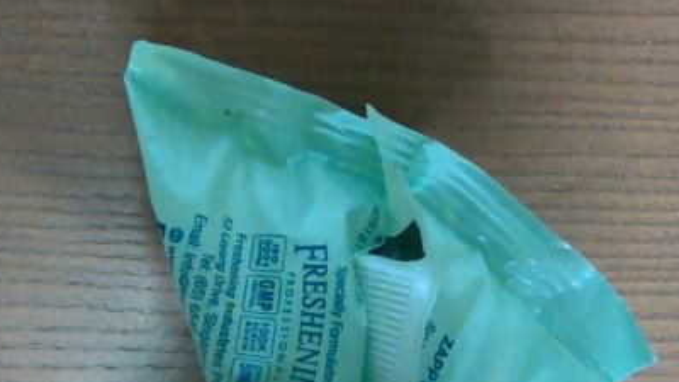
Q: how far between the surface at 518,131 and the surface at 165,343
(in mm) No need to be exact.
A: It's about 91 millimeters.
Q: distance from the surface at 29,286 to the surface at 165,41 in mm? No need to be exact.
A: Roughly 60 millimeters.
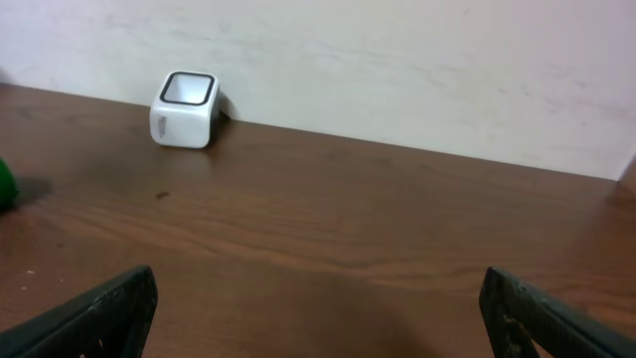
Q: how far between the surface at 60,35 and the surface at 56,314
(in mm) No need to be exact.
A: It's about 701 millimeters.
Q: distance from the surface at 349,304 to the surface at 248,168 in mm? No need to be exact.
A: Roughly 249 millimeters.
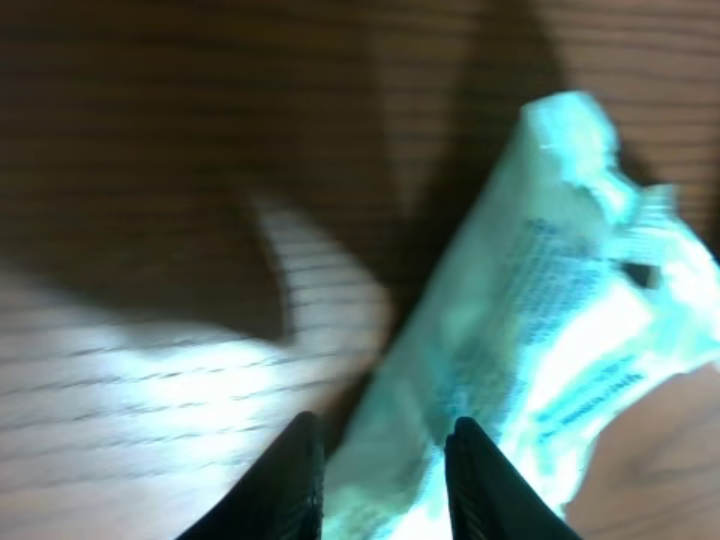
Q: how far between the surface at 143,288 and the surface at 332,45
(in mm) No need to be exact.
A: It's about 57 millimeters.
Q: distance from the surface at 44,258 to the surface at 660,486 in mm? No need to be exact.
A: Roughly 234 millimeters.
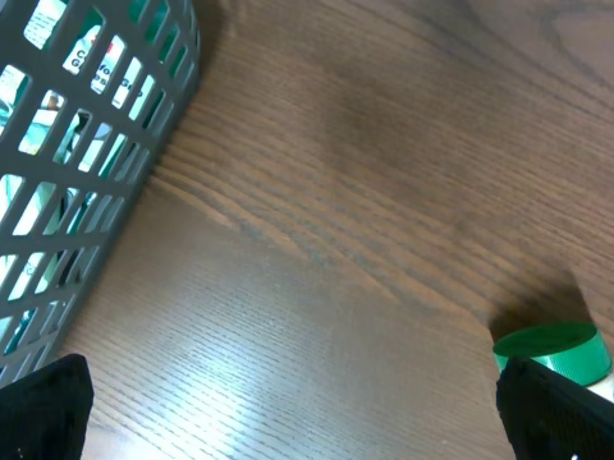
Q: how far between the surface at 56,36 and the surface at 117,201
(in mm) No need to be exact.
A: It's about 153 millimeters.
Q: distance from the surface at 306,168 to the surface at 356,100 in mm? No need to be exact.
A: Roughly 68 millimeters.
